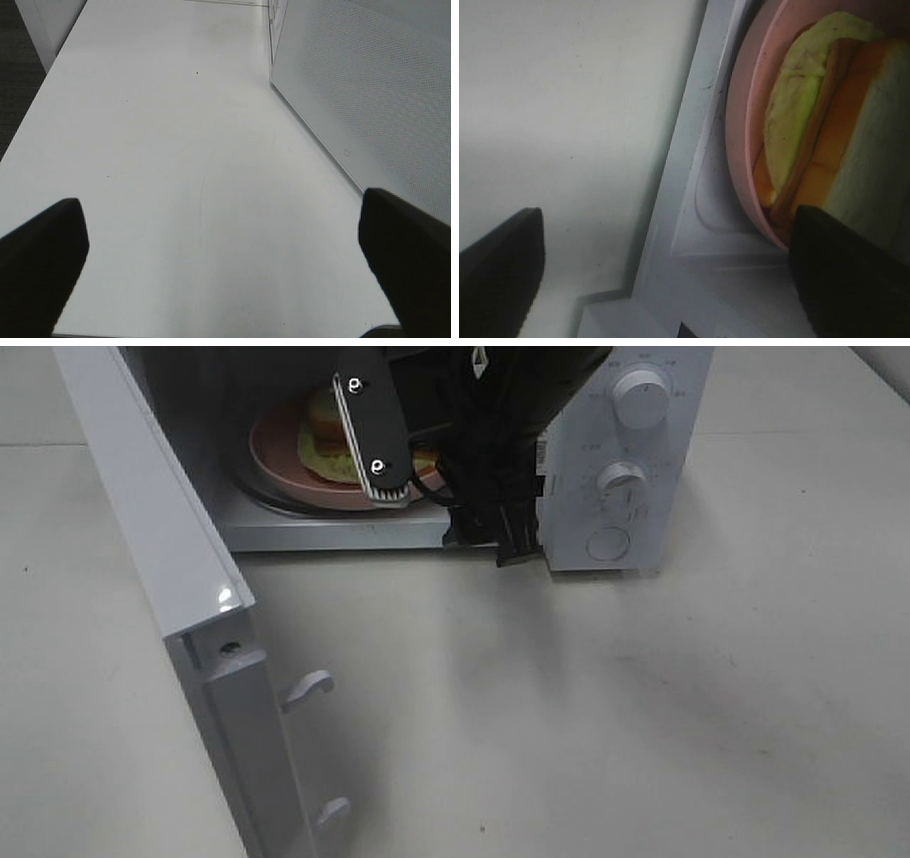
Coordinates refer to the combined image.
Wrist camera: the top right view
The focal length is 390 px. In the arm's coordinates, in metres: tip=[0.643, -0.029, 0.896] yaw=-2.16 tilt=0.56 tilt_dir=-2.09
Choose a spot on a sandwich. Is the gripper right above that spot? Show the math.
Sandwich: at (827, 133)
Spot straight below the gripper: (535, 119)
Gap right in the image ≈ 0.161 m
Gap up in the image ≈ -0.012 m
Image right, in the arm's axes = (cos(yaw), sin(yaw)) = (cos(-2.16), sin(-2.16)) = (-0.556, -0.831)
Image up, in the arm's axes = (-sin(yaw), cos(yaw)) = (0.831, -0.556)
Move = gap right · image right + gap up · image up = 0.161 · (-0.556, -0.831) + (-0.012) · (0.831, -0.556) = (-0.099, -0.127) m
Target = tip + move = (0.643, -0.029) + (-0.099, -0.127) = (0.544, -0.156) m
Distance to move = √((-0.099)² + (-0.127)²) = 0.161 m
Lined up (within 0.02 m)? 0.161 ≥ 0.02, so no
